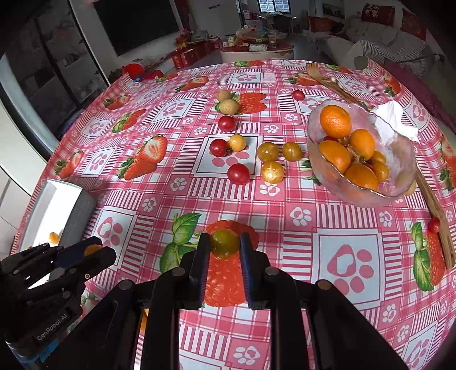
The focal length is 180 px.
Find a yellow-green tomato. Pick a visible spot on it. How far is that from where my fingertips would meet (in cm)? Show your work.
Where the fingertips would meet: at (225, 242), depth ~ 12.9 cm
Yellow-green tomato: at (225, 242), depth ~ 11.4 cm
Ahead = object depth - fingertip depth = 11.4 - 12.9 = -1.5 cm
Right of the fingertips ~ 0.0 cm
Down from the fingertips ~ -0.5 cm
Distance = sqrt(ahead**2 + right**2 + down**2) = sqrt((-1.5)**2 + 0.0**2 + (-0.5)**2) = 1.6 cm
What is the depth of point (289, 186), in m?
0.161
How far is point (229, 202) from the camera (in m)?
0.165
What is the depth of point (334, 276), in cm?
10.9
